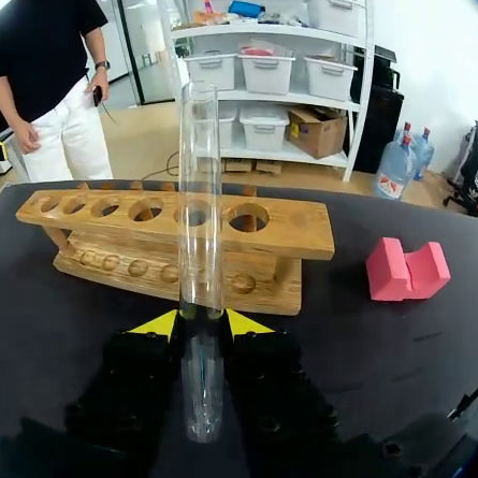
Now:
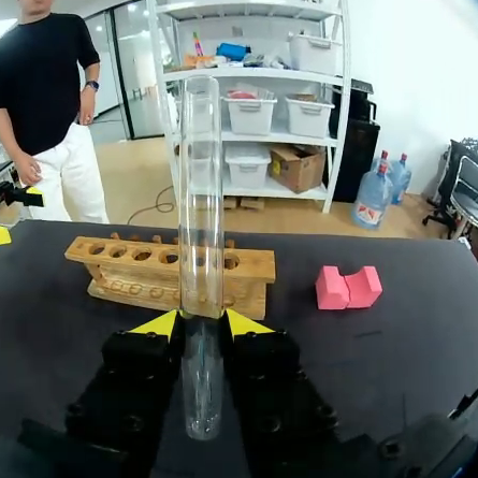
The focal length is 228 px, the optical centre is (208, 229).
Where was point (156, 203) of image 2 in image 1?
[166, 167]
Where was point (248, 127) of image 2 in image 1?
[264, 85]
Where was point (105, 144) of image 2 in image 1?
[114, 110]
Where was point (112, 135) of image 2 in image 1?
[121, 102]
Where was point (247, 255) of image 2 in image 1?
[282, 208]
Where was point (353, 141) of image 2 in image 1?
[376, 109]
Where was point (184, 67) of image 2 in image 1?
[193, 23]
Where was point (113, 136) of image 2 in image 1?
[122, 103]
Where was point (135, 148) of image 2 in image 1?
[145, 113]
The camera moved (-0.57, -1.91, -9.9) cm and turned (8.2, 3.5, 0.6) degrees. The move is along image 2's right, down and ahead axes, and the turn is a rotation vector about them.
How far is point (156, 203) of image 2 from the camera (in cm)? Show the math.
Match in image 1: (166, 167)
Lens distortion: small
Corrected for the turn = (166, 167) rotated by (-8.2, -3.5, -0.6) degrees = (152, 201)
Disparity in x = 152 - 156 = -4 px, too small to triangulate
Estimated depth ≈ 187.2 cm
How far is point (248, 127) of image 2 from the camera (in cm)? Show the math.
Match in image 1: (264, 85)
Lens distortion: too large to triangulate
Estimated depth ≈ 125.2 cm
